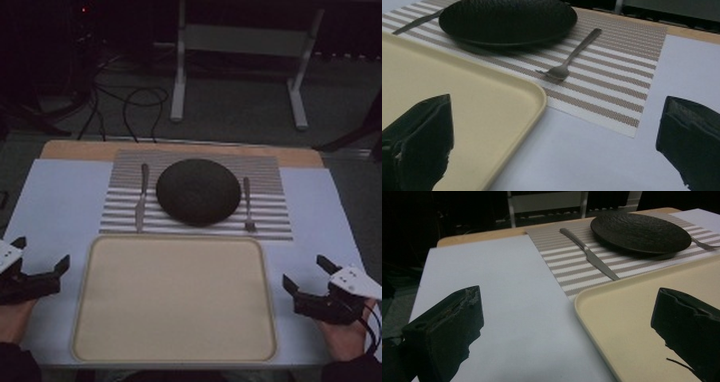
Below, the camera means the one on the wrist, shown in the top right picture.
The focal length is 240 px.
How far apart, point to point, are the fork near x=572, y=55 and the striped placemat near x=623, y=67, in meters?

0.064

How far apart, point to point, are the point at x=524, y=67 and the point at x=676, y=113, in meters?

0.228

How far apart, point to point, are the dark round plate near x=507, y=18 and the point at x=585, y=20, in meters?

0.134

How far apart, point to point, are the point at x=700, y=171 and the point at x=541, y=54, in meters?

0.267

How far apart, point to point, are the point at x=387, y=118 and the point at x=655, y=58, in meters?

0.320

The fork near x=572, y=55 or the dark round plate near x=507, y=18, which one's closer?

fork

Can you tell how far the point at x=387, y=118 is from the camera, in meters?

0.212

